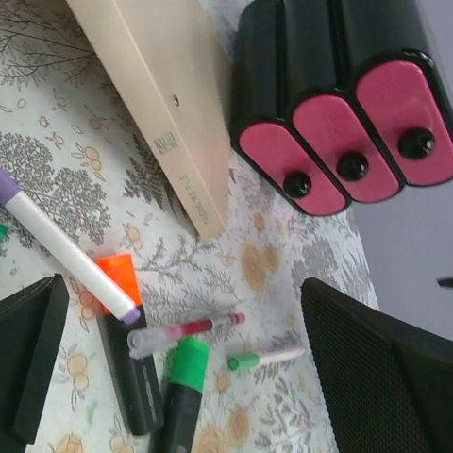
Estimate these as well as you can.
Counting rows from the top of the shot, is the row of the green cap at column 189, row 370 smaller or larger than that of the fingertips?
Larger
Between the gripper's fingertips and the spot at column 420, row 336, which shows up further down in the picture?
The spot at column 420, row 336
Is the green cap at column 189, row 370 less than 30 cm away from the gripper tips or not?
Yes
